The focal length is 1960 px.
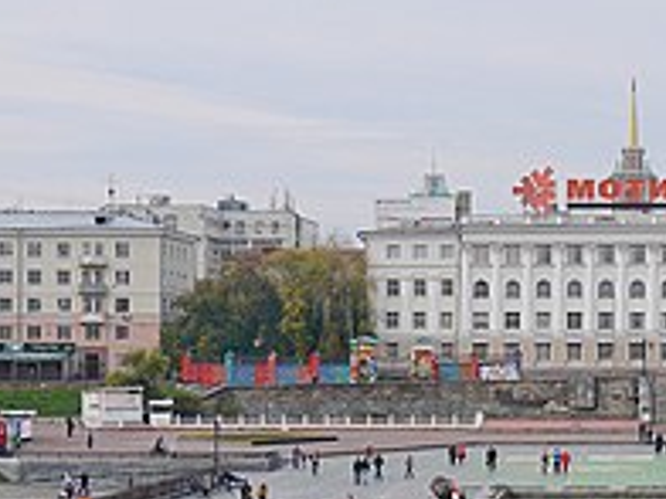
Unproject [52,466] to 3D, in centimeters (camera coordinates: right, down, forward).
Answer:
(-1075, 844, 7826)

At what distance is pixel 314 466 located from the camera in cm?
7680

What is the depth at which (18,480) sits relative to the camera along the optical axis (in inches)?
3004

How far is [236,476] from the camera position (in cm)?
7311

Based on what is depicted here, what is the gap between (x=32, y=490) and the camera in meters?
71.7

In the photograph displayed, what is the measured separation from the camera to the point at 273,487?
232 feet

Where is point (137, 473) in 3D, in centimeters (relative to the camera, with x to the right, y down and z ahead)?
(-720, 838, 7484)

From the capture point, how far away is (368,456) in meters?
78.8

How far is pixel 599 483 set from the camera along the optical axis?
224ft

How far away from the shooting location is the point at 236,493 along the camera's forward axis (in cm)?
6878

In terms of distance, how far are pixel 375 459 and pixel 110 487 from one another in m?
13.0

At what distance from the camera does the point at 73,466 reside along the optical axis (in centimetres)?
7827

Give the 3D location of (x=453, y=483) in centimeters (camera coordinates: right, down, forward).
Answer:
(412, 804, 6721)
